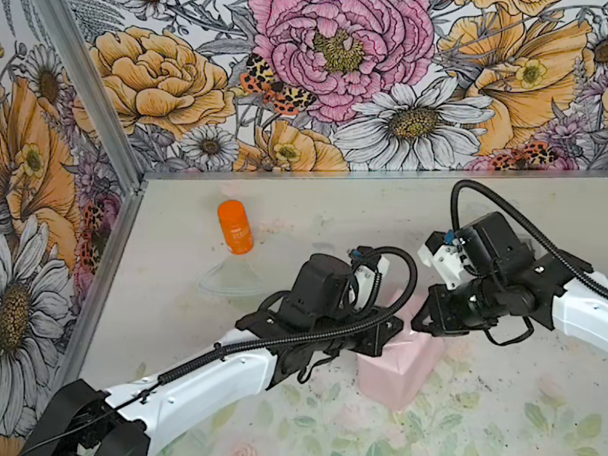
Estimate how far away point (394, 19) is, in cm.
100.8
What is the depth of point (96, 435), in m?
0.482
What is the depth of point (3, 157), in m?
0.850
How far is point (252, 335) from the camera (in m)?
0.615
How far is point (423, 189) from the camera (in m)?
1.237
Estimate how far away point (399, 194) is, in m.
1.230
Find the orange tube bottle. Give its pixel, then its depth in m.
(237, 222), 1.055 m
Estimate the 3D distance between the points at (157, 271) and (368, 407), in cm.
50.1
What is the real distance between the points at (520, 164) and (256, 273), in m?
0.654
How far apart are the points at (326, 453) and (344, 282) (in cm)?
32.9
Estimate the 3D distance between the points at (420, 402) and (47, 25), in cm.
91.2
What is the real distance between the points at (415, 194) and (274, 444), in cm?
60.2
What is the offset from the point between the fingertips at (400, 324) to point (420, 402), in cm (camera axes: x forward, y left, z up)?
6.0, -3.6, -13.8
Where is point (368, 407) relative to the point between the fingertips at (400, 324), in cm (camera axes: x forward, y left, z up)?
5.3, 5.0, -14.4
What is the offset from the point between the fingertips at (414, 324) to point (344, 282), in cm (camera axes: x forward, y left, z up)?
-14.1, 9.7, 7.8
